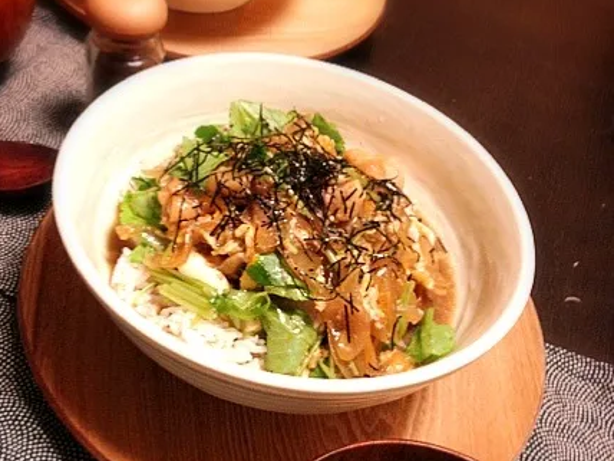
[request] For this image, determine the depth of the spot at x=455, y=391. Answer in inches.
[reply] 21
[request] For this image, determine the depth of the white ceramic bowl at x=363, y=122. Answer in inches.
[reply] 24
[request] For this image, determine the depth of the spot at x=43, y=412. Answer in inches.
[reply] 20
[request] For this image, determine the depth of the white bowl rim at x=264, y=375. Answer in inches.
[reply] 18
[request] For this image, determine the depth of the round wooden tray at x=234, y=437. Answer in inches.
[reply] 20
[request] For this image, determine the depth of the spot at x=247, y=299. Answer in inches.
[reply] 20
